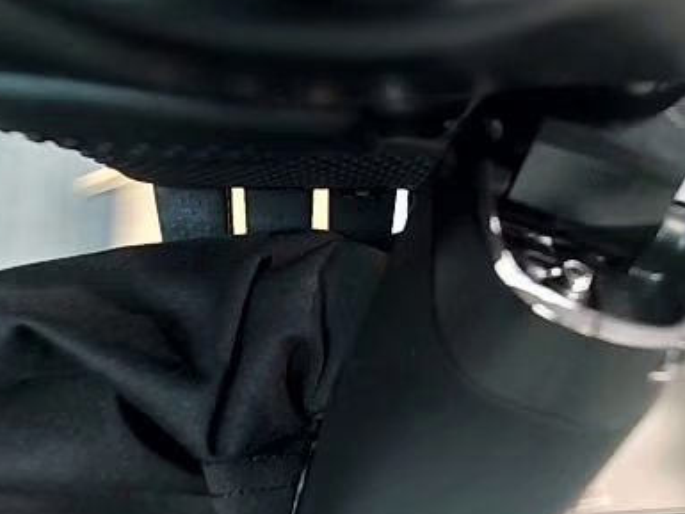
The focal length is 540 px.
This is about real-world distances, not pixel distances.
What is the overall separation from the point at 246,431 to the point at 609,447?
0.204 ft

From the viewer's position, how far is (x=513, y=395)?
0.07m

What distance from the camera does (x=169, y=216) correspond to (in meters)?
0.13

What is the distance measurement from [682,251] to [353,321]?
55mm

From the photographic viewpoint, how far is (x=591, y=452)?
0.248 ft

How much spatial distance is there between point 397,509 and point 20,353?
0.08 metres

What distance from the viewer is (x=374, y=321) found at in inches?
3.37

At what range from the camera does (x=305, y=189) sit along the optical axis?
0.10 m

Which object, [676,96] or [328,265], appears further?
[328,265]

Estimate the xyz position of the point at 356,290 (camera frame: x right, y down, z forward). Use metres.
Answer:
(0.003, 0.007, 0.108)

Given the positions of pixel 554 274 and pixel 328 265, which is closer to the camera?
pixel 554 274

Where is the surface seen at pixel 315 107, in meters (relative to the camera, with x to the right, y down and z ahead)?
(-0.003, -0.018, 0.065)

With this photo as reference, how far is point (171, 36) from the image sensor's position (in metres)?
0.06

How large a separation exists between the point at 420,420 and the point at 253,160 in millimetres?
49

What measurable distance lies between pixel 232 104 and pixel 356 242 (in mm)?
54

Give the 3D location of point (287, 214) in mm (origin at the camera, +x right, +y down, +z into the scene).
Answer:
(-12, -9, 119)

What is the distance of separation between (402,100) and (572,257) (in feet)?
0.10

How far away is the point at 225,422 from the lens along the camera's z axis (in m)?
0.10

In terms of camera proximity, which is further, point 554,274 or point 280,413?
point 280,413

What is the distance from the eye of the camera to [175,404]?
0.10m

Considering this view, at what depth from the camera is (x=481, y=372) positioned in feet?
0.24
